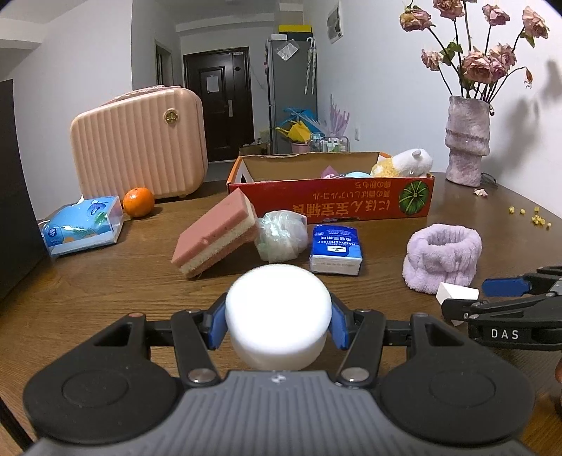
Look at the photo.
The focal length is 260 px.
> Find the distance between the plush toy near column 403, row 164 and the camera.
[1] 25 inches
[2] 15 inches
[2]
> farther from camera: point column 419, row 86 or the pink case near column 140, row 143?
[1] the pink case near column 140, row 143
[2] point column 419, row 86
[2]
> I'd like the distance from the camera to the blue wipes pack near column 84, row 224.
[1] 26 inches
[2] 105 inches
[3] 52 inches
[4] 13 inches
[4]
